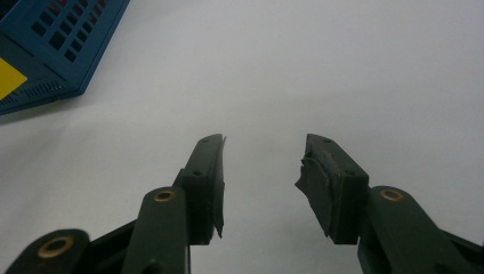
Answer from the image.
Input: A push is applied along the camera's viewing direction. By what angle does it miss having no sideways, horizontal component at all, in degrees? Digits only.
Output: 36
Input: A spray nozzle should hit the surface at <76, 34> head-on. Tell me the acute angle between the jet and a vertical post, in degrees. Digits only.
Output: 88
